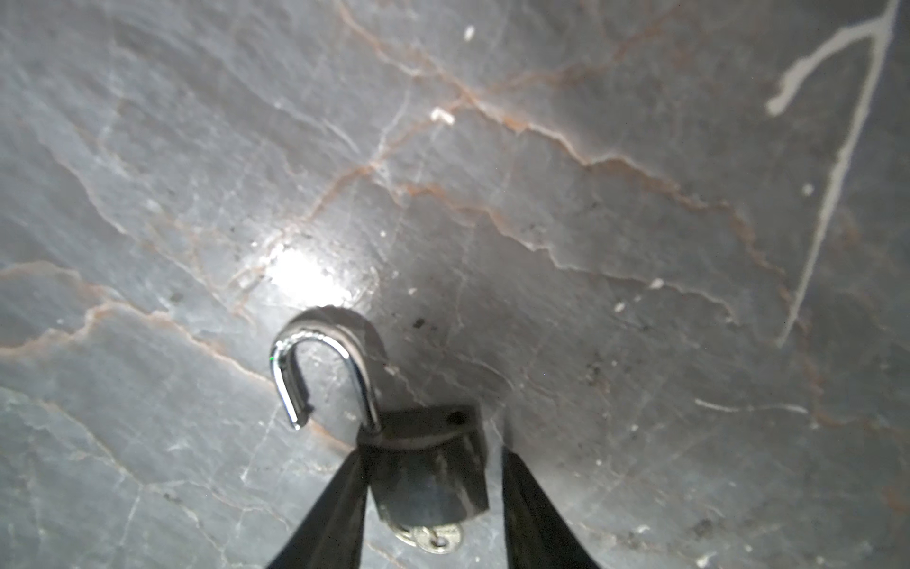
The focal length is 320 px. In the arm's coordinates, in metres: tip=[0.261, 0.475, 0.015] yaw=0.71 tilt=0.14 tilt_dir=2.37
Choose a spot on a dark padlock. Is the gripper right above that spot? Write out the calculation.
Dark padlock: at (424, 468)
Spot straight below the gripper: (432, 467)
Error right in the image ≈ -0.002 m
Error up in the image ≈ 0.013 m
Image right, in the arm's axes = (cos(yaw), sin(yaw)) = (cos(0.71), sin(0.71)) = (0.758, 0.652)
Image up, in the arm's axes = (-sin(yaw), cos(yaw)) = (-0.652, 0.758)
Move = error right * image right + error up * image up = -0.002 * (0.758, 0.652) + 0.013 * (-0.652, 0.758) = (-0.010, 0.009) m
New position = tip + move = (0.261, 0.475) + (-0.010, 0.009) = (0.251, 0.484) m
Distance to move = sqrt((-0.010)^2 + 0.009^2) = 0.013 m
Lined up (within 0.02 m)? 0.013 < 0.02, so yes
